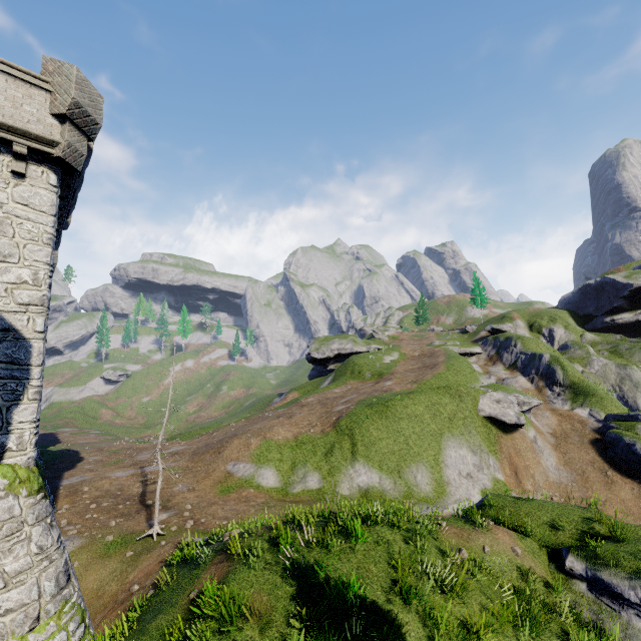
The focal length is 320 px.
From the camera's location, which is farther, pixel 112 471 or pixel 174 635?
pixel 112 471

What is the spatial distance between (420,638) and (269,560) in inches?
168

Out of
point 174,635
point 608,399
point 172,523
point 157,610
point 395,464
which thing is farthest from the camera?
point 608,399

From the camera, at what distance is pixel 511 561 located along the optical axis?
1129 cm

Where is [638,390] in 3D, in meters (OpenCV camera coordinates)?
(36.80, 8.06, 37.09)

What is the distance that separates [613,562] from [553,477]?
1462cm

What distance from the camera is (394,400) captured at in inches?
1032

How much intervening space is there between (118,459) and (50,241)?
22.2 metres

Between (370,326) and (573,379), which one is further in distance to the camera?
(370,326)

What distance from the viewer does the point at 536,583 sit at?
10.9 metres

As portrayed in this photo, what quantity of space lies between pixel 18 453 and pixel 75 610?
4.69m

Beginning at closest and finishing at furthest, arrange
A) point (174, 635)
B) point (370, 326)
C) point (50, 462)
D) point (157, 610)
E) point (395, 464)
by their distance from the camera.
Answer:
1. point (174, 635)
2. point (157, 610)
3. point (395, 464)
4. point (50, 462)
5. point (370, 326)

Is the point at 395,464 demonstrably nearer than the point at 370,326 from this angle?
Yes

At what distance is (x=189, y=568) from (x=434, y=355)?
1549 inches

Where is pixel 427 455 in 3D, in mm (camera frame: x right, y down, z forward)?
(7618, 9621, 22891)

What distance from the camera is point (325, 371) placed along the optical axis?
56312mm

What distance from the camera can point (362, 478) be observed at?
21.9 meters

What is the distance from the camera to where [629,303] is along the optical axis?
47.8m

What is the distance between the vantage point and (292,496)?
813 inches

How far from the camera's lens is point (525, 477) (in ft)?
74.9

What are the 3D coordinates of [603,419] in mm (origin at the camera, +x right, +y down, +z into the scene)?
(23974, 8359, 27156)

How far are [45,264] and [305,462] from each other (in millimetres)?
19275

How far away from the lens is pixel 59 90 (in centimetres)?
1059
